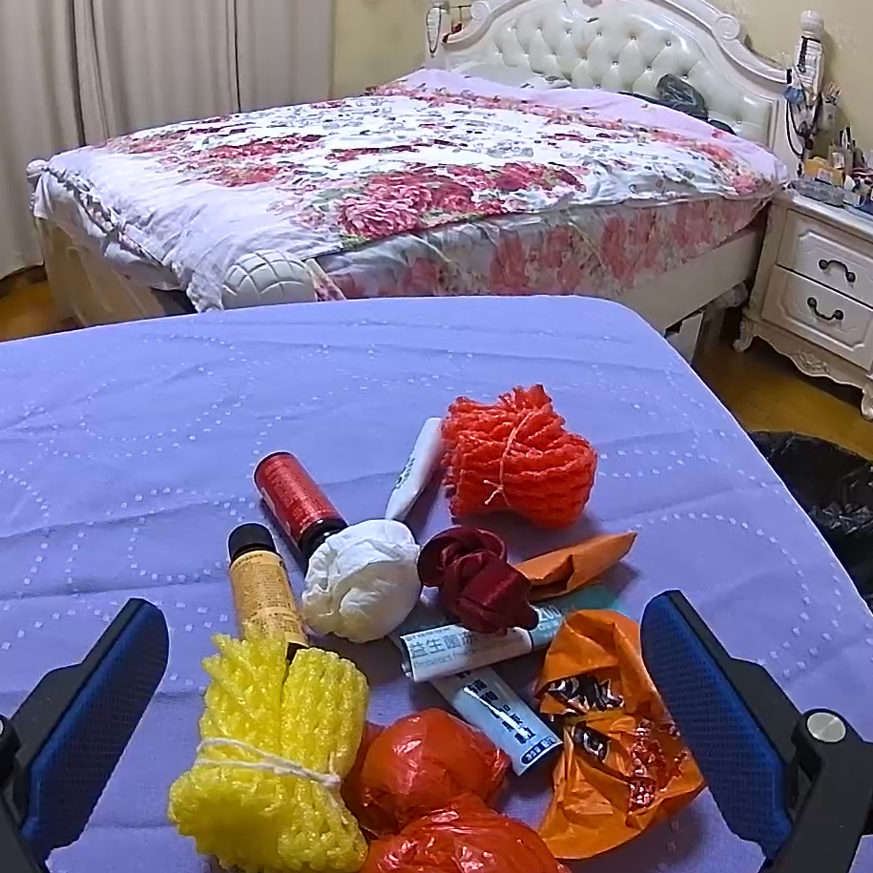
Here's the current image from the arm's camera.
Query: How wide is the white tissue wad, for grasping purposes?
Result: 4.1 centimetres
Query: Does the red cloth near (481, 591) or the orange plastic bag near (624, 771) sit farther from the camera?
Result: the red cloth
